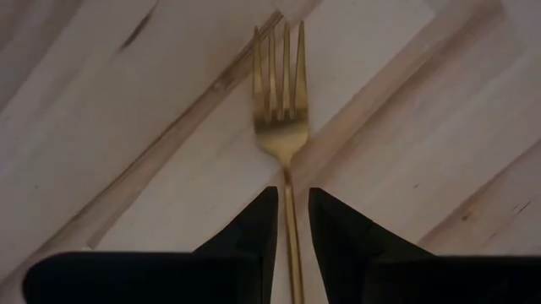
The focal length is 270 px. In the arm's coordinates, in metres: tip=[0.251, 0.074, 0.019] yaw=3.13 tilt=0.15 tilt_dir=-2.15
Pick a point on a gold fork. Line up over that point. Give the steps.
Gold fork: pixel (281, 127)
Where the gripper would land: (287, 178)
Gap right in the picture ~ -0.003 m
Gap up in the picture ~ 0.027 m
Picture right, in the arm's axes = (cos(yaw), sin(yaw)) = (cos(3.13), sin(3.13)) = (-1.000, 0.012)
Picture up, in the arm's axes = (-sin(yaw), cos(yaw)) = (-0.012, -1.000)
Move = gap right * picture right + gap up * picture up = -0.003 * (-1.000, 0.012) + 0.027 * (-0.012, -1.000) = (0.003, -0.027) m
Target = tip + move = (0.251, 0.074) + (0.003, -0.027) = (0.254, 0.047) m
Distance to move = sqrt(0.003**2 + (-0.027)**2) = 0.027 m
Lined up before the move (within 0.02 m)? 0.027 >= 0.02, so no
